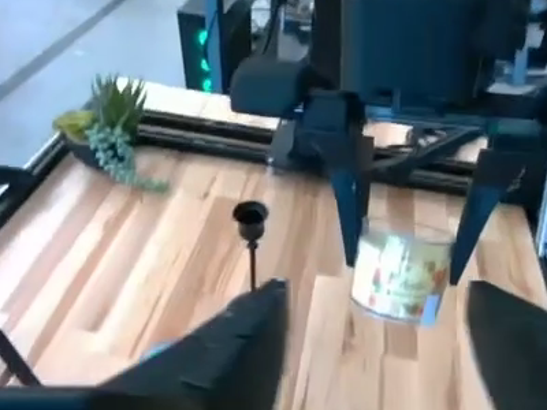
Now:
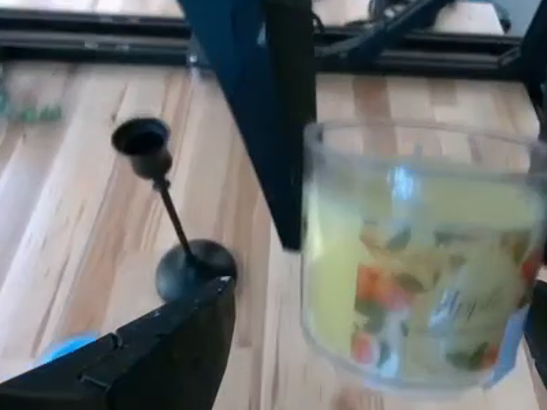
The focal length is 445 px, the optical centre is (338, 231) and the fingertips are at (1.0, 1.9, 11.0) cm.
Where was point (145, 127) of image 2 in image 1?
[252, 206]
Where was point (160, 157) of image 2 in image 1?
[258, 228]
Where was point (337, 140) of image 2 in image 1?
[373, 224]
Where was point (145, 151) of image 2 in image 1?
[250, 222]
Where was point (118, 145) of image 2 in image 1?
[235, 216]
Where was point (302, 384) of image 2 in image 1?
out of view
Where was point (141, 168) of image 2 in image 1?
[244, 233]
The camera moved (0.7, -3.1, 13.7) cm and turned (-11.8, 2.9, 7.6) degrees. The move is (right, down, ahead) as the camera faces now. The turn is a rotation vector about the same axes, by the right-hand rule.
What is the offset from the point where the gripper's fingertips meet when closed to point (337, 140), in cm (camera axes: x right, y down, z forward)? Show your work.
Same point in image 1: (373, 224)
Lens distortion: small, but the point shifts too little to triangulate reliably
Depth ≈ 9.6 cm
Right of the camera = (x − centre x) × depth ÷ focal length = (337 − 338) × 9.6 ÷ 445 = 0.0 cm
Down from the camera = (y − centre y) × depth ÷ focal length = (140 − 231) × 9.6 ÷ 445 = -2.0 cm
Offset = (right, down, depth) − fingertips = (0.0, -2.0, 9.6) − (1.0, 1.9, 11.0) = (-1.0, -3.9, -1.4) cm
Between the fingers? no
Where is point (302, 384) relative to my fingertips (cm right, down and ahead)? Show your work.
Same point in image 1: out of view, so can't triangulate
Depth ≈ 35.0 cm
Right of the camera = (x − centre x) × depth ÷ focal length = (302 − 338) × 35.0 ÷ 445 = -2.8 cm
Down from the camera = (y − centre y) × depth ÷ focal length = (384 − 231) × 35.0 ÷ 445 = 12.0 cm
Offset = (right, down, depth) − fingertips = (-2.8, 12.0, 35.0) − (1.0, 1.9, 11.0) = (-3.8, 10.1, 24.0) cm
Between the fingers? no
